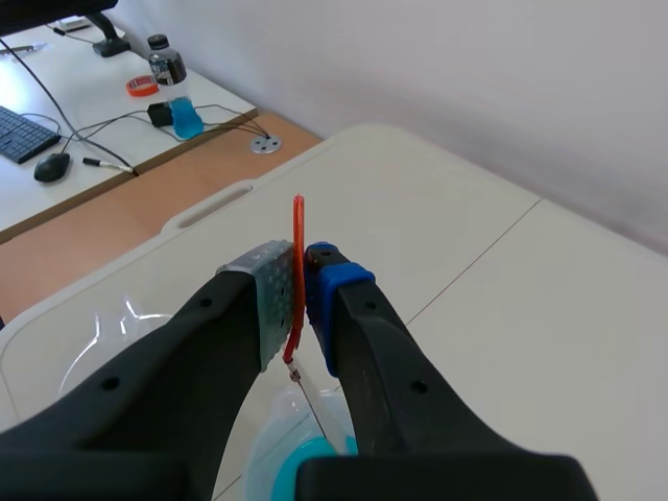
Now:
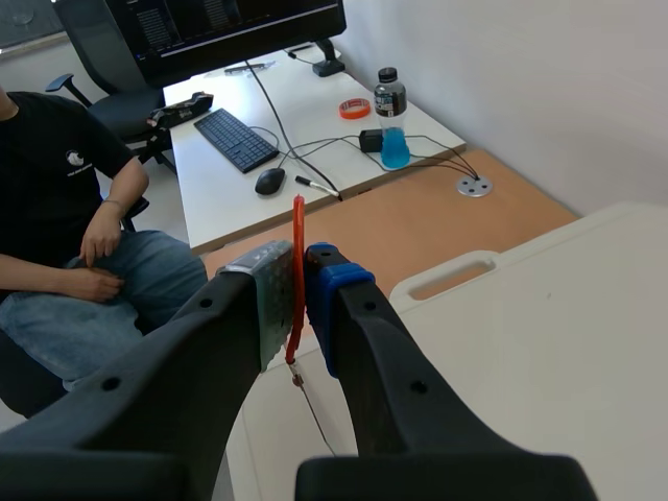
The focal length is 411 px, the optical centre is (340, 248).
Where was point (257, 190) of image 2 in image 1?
[37, 178]
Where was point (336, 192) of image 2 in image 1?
[130, 168]
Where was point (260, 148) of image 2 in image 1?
[36, 135]
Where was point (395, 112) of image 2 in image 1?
[174, 79]
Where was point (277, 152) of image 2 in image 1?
[58, 137]
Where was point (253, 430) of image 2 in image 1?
[15, 378]
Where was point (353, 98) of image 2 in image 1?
[141, 76]
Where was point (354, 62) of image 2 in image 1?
[140, 40]
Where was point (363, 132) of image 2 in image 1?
[151, 106]
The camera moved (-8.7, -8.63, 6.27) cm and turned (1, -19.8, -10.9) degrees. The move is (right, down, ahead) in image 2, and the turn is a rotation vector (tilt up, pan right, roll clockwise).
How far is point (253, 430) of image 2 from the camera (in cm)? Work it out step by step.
Same point in image 1: (15, 378)
Lens distortion: too large to triangulate
Estimated depth ≈ 36.3 cm
